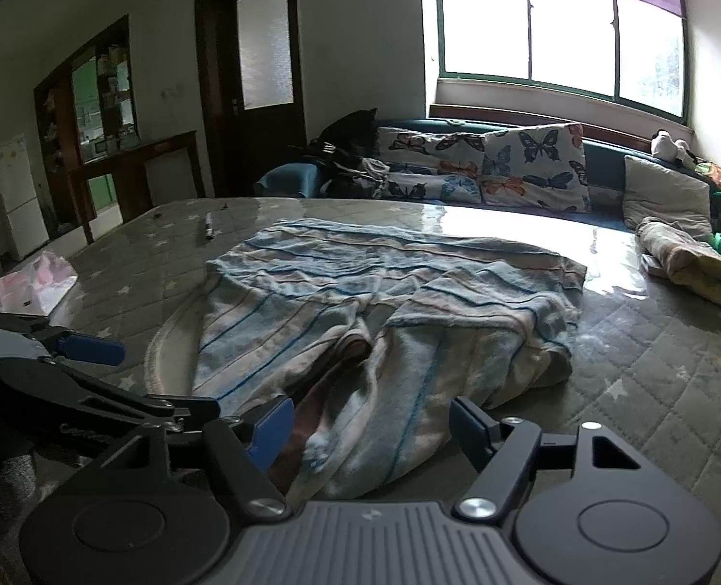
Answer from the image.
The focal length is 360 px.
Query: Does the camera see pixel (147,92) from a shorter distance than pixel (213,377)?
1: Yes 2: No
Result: 2: No
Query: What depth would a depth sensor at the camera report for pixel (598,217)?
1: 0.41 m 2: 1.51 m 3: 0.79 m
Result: 2: 1.51 m
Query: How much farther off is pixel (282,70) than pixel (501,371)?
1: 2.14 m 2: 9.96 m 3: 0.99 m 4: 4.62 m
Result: 1: 2.14 m
